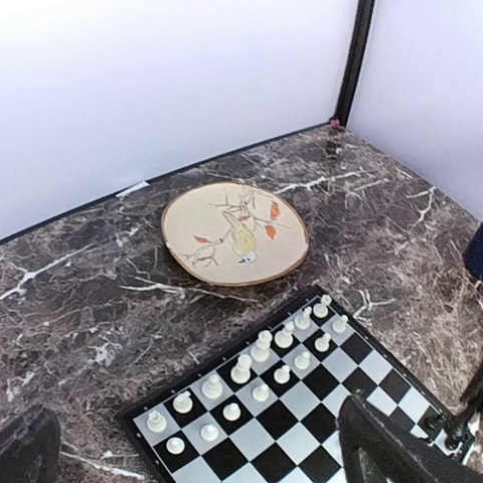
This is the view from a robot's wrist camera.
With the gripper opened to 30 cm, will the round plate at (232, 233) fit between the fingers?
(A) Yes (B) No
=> A
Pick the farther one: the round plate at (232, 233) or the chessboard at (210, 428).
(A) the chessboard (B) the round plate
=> B
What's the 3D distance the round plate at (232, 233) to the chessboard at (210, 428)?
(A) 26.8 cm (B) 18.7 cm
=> A
